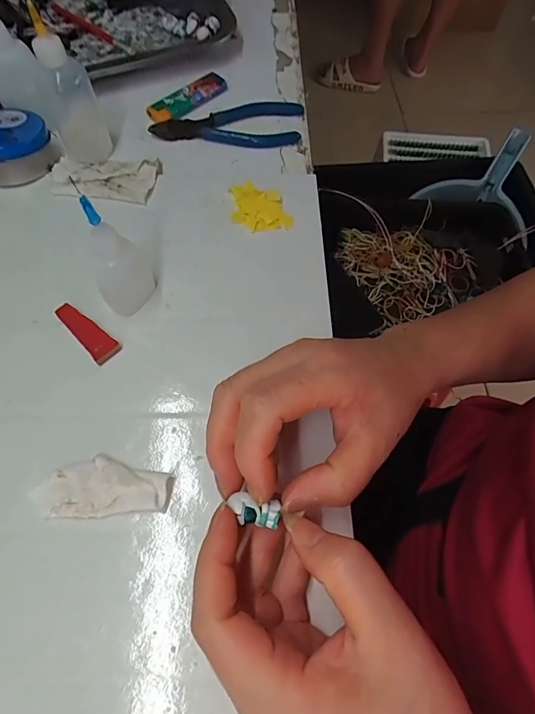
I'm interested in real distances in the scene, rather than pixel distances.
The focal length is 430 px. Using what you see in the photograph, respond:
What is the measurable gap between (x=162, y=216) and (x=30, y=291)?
0.355ft

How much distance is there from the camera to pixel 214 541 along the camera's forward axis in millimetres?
175

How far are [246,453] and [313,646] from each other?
0.09 m

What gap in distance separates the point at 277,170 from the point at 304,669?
33.2 centimetres

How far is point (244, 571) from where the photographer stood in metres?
0.20

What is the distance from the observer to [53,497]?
229 mm

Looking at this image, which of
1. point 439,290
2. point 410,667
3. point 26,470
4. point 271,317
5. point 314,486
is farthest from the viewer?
point 439,290

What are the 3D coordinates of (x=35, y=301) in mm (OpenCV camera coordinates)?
(-157, -38, 291)

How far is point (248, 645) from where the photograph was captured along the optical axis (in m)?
0.15

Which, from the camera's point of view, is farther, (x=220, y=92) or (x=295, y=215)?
(x=220, y=92)

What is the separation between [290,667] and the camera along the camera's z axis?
15.3 cm

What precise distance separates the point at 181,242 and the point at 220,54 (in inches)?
9.01

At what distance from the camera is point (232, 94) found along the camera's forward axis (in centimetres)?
39.8

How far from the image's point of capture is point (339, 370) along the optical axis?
0.20 m

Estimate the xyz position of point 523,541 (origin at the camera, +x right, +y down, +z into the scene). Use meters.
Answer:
(0.139, 0.100, 0.232)

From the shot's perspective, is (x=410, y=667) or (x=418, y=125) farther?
(x=418, y=125)

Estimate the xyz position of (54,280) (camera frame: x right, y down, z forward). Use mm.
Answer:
(-147, -53, 295)

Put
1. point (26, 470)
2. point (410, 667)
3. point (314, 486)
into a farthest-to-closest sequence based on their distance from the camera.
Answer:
point (26, 470), point (314, 486), point (410, 667)

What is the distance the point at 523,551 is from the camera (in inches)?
9.04

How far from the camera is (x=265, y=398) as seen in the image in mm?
180

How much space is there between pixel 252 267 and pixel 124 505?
179mm

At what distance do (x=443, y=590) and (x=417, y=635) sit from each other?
7.15 inches
